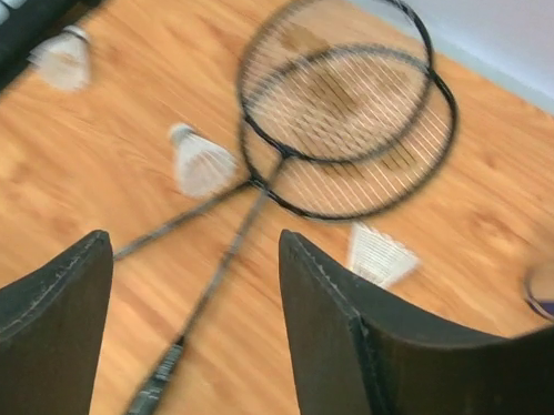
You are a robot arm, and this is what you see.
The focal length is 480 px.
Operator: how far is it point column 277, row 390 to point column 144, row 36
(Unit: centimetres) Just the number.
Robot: 43.2
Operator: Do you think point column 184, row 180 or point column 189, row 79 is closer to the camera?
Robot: point column 184, row 180
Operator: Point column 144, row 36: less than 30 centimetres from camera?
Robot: no
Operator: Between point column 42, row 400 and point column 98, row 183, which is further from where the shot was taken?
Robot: point column 98, row 183
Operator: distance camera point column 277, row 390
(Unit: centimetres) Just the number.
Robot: 43.9
